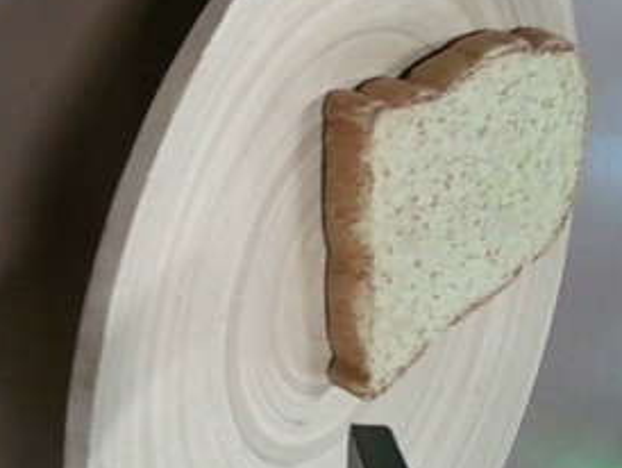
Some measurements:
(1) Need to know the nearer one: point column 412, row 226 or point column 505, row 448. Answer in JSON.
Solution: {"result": "point column 412, row 226"}
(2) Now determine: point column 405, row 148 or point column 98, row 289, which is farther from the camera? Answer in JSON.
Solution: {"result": "point column 405, row 148"}
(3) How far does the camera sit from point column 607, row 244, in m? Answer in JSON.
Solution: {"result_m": 0.693}
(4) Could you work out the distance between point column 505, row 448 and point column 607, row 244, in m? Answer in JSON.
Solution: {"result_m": 0.308}
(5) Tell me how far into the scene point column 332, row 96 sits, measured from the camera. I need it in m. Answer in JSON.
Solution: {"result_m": 0.285}
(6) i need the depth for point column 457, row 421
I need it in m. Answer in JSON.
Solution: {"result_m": 0.410}
